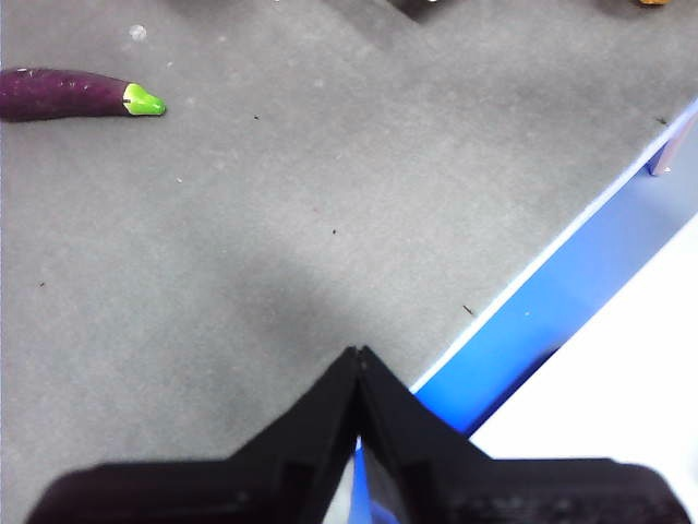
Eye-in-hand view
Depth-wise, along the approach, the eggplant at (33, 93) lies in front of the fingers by 33.9 cm.
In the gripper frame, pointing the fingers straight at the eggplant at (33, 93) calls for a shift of 27.6 cm to the left and 5.8 cm up.
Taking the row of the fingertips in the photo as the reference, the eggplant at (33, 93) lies above it.
